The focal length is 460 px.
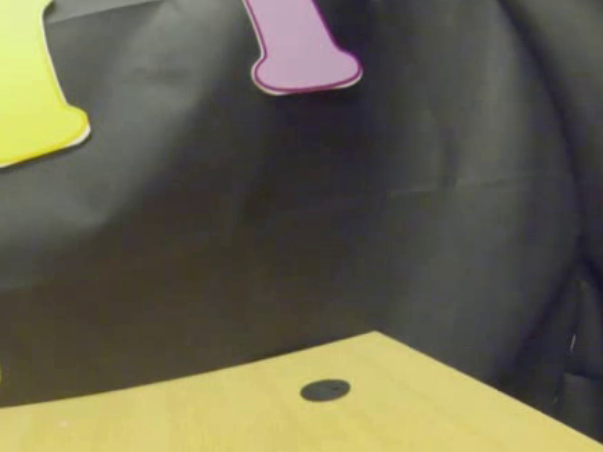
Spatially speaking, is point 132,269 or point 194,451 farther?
point 132,269

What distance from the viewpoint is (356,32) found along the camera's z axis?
0.572 meters

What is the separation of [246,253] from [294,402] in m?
0.217

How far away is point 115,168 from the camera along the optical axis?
49.4 cm

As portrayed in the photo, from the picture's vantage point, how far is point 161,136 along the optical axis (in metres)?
0.508

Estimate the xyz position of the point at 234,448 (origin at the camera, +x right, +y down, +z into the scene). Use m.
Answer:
(-0.043, 0.204, 0.321)

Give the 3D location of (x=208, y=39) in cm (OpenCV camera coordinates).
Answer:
(-9.3, -27.3, 52.3)

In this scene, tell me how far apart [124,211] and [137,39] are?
263 mm

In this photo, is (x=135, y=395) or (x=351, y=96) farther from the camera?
(x=351, y=96)

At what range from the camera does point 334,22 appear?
559 mm

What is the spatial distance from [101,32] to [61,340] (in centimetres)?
46.9

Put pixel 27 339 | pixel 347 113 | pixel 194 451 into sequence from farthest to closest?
pixel 347 113 > pixel 27 339 > pixel 194 451

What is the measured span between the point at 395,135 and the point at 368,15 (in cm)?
20.3

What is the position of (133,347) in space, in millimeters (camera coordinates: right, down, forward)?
(-203, 170, 501)

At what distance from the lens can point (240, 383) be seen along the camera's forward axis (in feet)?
1.551

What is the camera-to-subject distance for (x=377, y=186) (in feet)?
1.911

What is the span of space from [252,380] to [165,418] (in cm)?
11.7

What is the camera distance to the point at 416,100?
59.6 centimetres

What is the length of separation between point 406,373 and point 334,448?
155 mm

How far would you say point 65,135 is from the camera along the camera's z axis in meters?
0.484

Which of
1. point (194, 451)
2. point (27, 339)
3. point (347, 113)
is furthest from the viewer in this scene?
point (347, 113)

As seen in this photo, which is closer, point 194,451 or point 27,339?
point 194,451

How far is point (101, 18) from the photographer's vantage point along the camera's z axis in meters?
0.507
